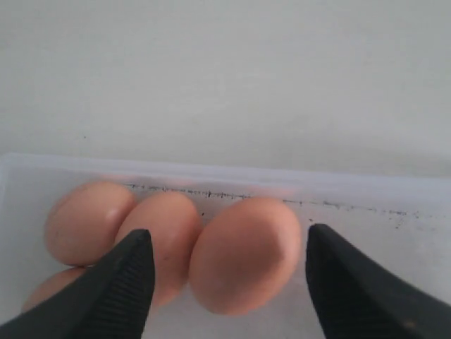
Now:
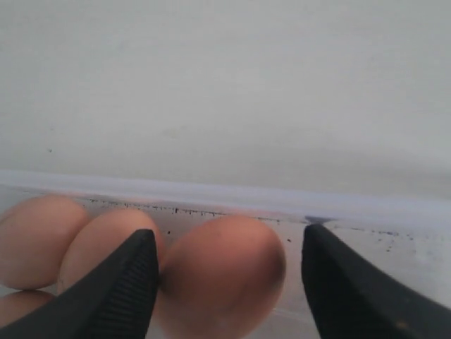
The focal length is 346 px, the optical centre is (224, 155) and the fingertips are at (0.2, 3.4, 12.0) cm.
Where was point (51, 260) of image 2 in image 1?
[102, 240]
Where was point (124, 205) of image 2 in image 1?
[162, 190]
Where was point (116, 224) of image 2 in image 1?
[156, 207]
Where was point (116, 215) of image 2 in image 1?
[157, 199]
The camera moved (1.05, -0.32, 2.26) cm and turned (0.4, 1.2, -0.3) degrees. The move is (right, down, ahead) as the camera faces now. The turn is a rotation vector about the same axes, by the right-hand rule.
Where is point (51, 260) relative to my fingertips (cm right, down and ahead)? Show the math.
Match in image 1: (102, 240)
Lens distortion: small
Corrected for the turn = (102, 240) rotated by (-0.4, -1.2, 0.3) degrees = (93, 243)
Parallax in x = 93 - 51 = 42 px
Pixels from centre = 93 - 224 = -131 px
Depth = (focal length · move right - pixels from centre · move ahead) / parallax = (346 · 1.05 - (-131) · 2.26) / 42 = (363.3 - (-296.06)) / 42 = 659.36 / 42 = 15.7 cm
Right of the camera ≈ -7.7 cm
Down from the camera ≈ 4.7 cm
Offset = (right, down, depth) - fingertips = (-7.7, 4.7, 15.7) - (0.2, 3.4, 12.0) = (-7.9, 1.3, 3.7) cm
Between the fingers? no
